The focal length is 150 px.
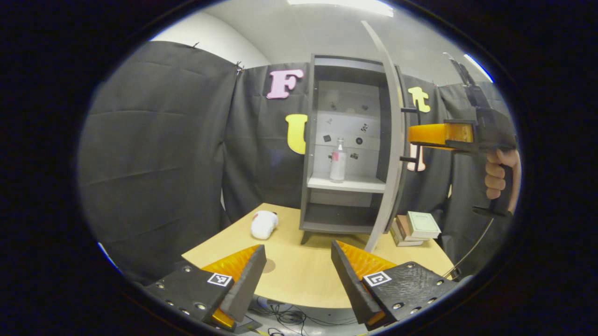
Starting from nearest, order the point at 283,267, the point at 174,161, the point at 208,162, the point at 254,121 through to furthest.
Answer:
1. the point at 283,267
2. the point at 174,161
3. the point at 208,162
4. the point at 254,121

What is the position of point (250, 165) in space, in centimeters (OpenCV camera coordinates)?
(-35.4, -3.8, 106.7)

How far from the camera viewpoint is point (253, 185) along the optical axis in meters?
1.092

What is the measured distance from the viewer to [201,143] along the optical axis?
0.874 meters

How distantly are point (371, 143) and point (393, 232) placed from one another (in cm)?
57.7

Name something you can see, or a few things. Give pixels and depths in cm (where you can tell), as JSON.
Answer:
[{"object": "cabinet door", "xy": [395, 140]}, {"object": "worktop", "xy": [303, 275], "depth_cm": 42.2}, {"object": "bottle", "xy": [338, 161], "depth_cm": 60.0}]

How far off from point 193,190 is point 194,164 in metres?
0.205

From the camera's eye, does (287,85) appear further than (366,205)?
Yes

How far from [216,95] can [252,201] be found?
3.286 feet

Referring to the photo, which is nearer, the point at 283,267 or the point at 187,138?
the point at 283,267

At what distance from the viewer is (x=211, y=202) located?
3.232 feet

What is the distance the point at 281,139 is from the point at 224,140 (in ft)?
1.568

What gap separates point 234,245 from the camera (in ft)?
1.852

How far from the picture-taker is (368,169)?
2.609ft

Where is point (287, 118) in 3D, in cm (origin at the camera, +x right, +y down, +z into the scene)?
(-7.8, -42.3, 101.4)

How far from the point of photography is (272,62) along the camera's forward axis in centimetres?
207.9

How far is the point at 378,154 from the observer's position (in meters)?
0.768

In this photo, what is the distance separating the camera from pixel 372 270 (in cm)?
8.0
